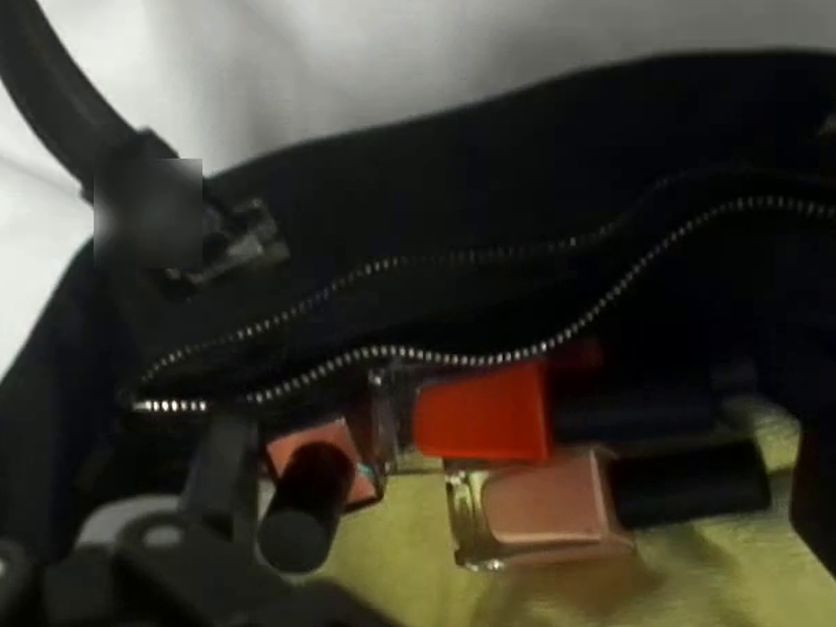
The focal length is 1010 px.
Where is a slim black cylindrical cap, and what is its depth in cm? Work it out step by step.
Position in the image: (693, 484)
Endpoints: (612, 496), (766, 472)
Apparent span = sqrt((766 - 612)^2 + (496 - 472)^2) = 156 px
True span ≈ 3.7 cm
Depth = focal length * true span / apparent span = 1010 * 3.7 / 156 = 24.0 cm
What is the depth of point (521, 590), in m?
0.27
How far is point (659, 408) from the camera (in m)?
0.24
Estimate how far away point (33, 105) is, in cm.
17.7
